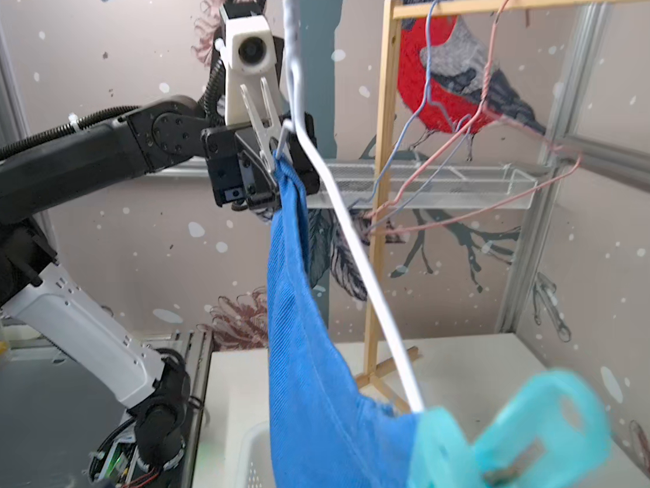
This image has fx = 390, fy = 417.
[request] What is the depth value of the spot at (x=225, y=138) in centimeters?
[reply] 33.7 cm
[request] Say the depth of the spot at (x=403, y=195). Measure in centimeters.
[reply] 75.4 cm
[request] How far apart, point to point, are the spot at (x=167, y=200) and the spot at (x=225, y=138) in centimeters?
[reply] 49.0 cm
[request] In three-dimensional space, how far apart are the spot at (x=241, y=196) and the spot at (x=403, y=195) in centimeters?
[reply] 44.4 cm
